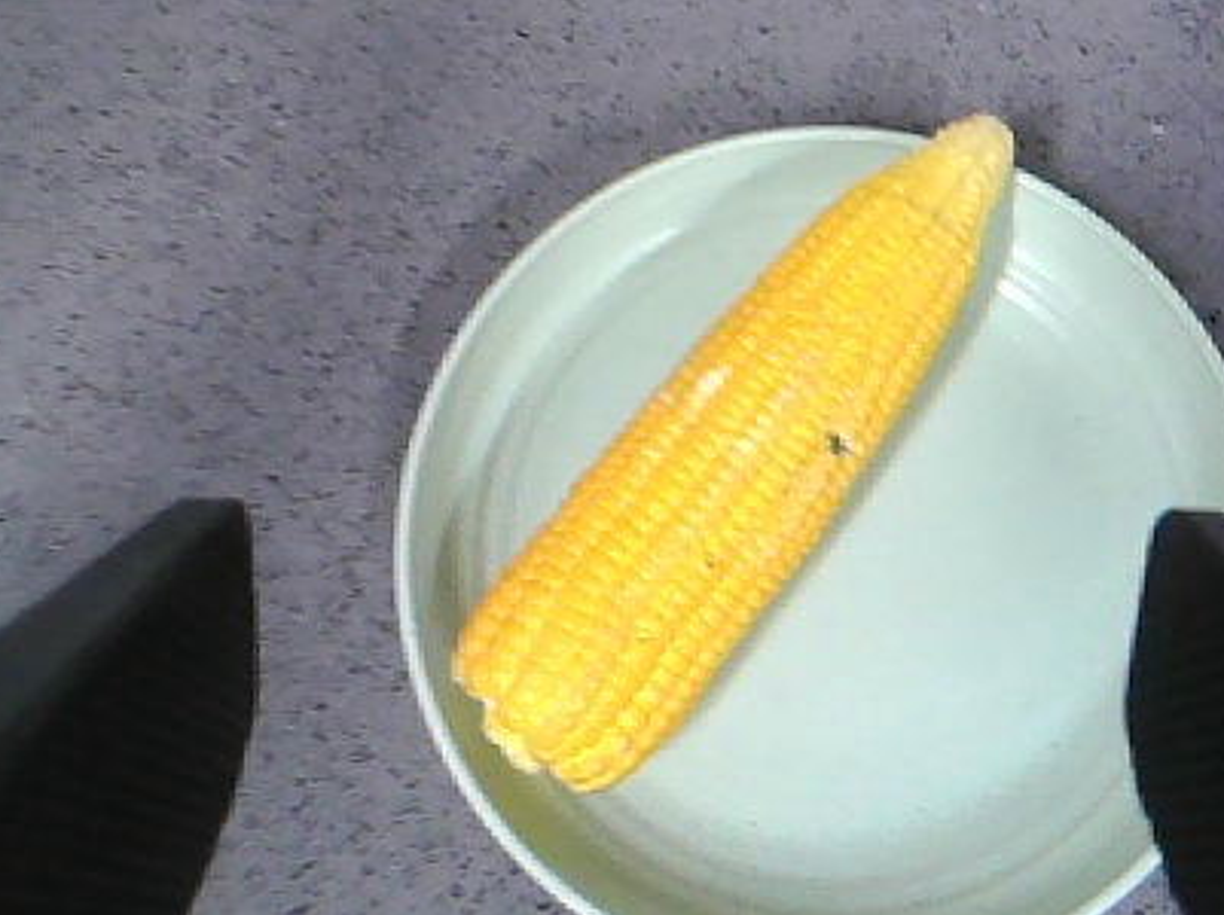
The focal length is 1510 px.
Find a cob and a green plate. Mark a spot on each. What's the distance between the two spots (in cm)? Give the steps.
Cob: pixel (697, 513), depth ≈ 31.9 cm
Green plate: pixel (895, 806), depth ≈ 33.2 cm
Offset in the image plane ≈ 7.9 cm
Depth offset = 33.2 − 31.9 = 1.3 cm
Straight-line distance = √(offset in the image plane² + depth offset²) = √(7.9² + 1.3²) = 8.0 cm
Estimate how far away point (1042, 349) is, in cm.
37.3
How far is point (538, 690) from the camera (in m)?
0.310
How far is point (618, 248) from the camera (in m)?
0.385
